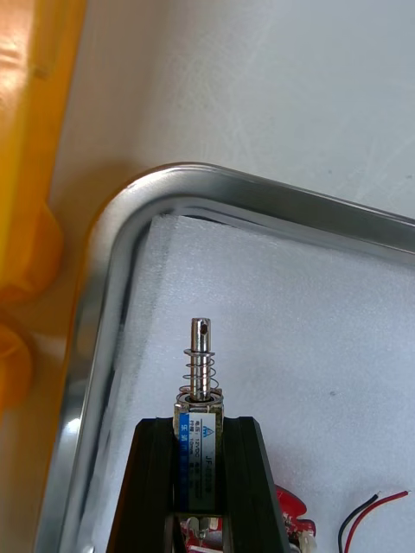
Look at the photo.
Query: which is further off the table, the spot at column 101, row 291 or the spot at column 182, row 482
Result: the spot at column 182, row 482
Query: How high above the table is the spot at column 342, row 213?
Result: approximately 3 cm
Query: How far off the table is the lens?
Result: approximately 15 cm
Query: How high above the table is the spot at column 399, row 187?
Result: approximately 0 cm
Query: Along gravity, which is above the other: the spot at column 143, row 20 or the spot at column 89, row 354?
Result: the spot at column 89, row 354
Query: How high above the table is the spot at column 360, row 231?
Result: approximately 3 cm
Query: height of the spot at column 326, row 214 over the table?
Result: approximately 3 cm
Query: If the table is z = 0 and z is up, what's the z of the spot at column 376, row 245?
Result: approximately 3 cm
